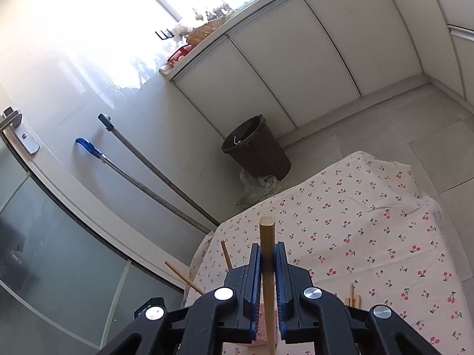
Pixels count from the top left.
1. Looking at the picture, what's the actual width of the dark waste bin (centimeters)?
Approximately 21.4 centimeters
